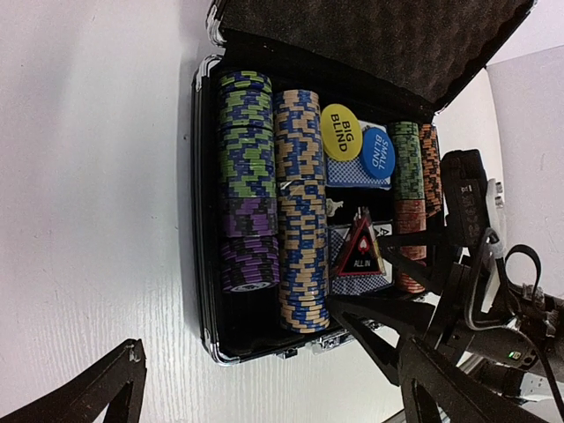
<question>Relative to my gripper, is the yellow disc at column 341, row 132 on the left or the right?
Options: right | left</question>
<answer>right</answer>
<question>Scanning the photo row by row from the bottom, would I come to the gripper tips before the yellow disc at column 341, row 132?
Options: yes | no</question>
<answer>yes</answer>
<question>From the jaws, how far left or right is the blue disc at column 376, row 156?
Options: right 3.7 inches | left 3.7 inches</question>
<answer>right 3.7 inches</answer>
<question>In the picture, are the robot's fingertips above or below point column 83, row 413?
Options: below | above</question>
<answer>above</answer>
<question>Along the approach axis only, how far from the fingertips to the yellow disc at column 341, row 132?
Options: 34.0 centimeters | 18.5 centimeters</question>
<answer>18.5 centimeters</answer>
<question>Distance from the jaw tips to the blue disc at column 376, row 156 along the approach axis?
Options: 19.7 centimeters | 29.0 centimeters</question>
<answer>19.7 centimeters</answer>
